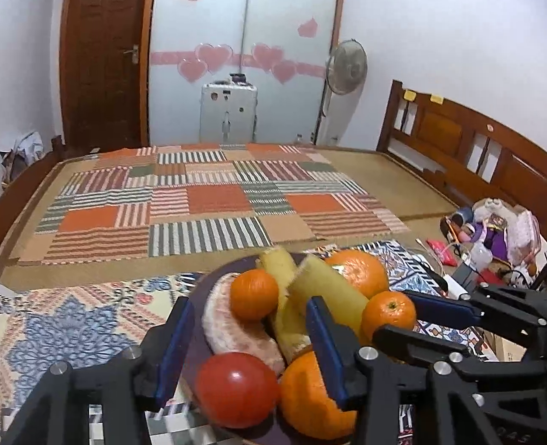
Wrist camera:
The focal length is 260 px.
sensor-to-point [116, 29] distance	62 inches
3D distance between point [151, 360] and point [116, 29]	107 inches
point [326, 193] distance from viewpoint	36 inches
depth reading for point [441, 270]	25 inches
